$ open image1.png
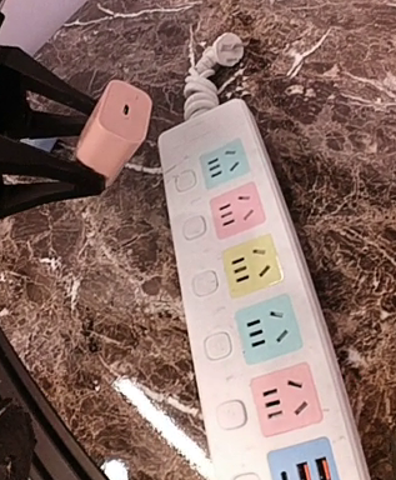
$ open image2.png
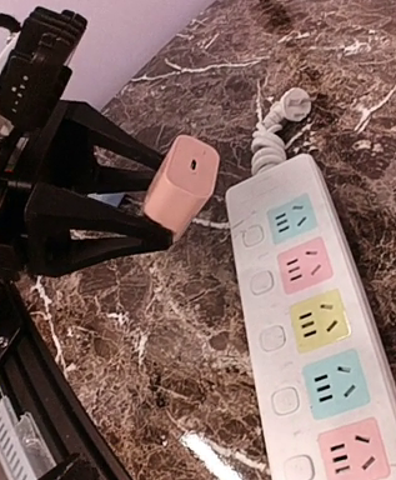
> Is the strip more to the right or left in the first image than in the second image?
left
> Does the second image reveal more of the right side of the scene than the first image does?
no
